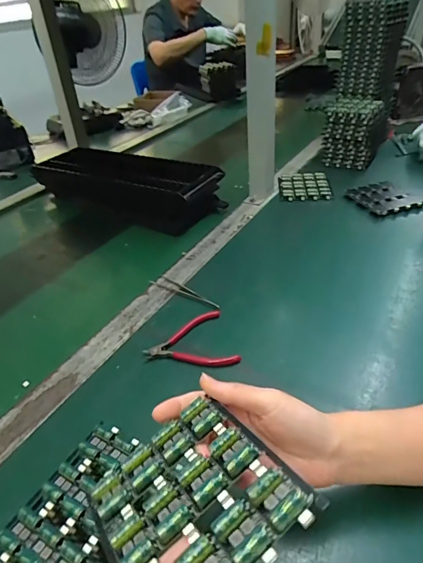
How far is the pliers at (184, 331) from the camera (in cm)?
49.8
